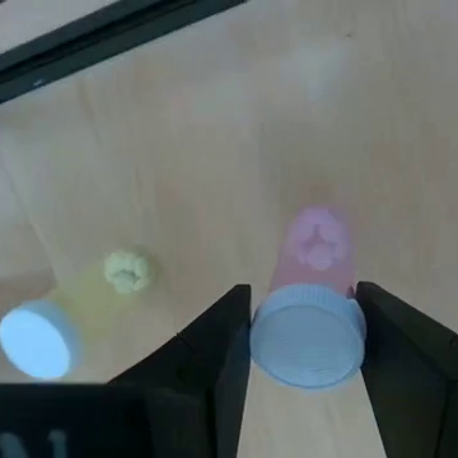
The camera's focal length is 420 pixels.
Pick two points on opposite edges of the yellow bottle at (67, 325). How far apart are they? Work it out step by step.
Actual size ~ 6.4 cm
Edges: (9, 358), (153, 277)
Apparent size = sqrt((153 - 9)**2 + (358 - 277)**2) = 165 px
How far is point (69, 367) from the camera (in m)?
0.132
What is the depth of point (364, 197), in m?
0.147
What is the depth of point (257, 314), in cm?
8.8
